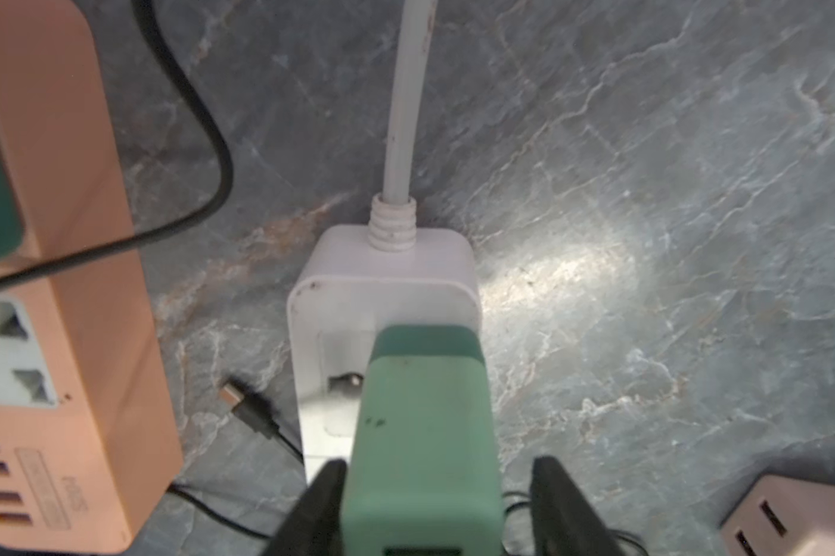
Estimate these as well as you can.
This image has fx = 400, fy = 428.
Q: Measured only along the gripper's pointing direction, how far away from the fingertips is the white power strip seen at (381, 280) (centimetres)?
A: 2.0 centimetres along the approach axis.
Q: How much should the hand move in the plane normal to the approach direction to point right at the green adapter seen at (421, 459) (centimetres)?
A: The move is 0.2 centimetres left and 3.1 centimetres up.
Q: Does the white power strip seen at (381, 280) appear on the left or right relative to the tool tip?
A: Left, I think.
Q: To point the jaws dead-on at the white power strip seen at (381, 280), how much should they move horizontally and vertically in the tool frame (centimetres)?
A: The sideways and vertical offset from the gripper's axis to the white power strip seen at (381, 280) is 1.2 centimetres left and 4.0 centimetres up.
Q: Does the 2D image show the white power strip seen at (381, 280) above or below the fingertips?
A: The white power strip seen at (381, 280) appears above the fingertips in the 2D image.
